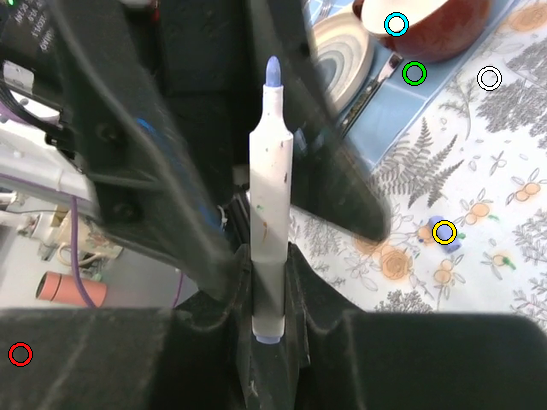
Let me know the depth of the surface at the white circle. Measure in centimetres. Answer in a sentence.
The estimated depth of the surface at the white circle from the camera is 30.1 cm.

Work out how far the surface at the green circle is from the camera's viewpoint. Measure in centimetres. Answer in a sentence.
The surface at the green circle has a depth from the camera of 36.3 cm.

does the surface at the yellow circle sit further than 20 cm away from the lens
Yes.

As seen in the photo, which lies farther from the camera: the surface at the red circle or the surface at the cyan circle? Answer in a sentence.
Between the surface at the red circle and the surface at the cyan circle, the greater distance from the camera belongs to the surface at the cyan circle.

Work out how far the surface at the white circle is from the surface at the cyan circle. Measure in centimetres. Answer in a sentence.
In the real scene, the surface at the white circle and the surface at the cyan circle are separated by 9.8 cm, point to point.

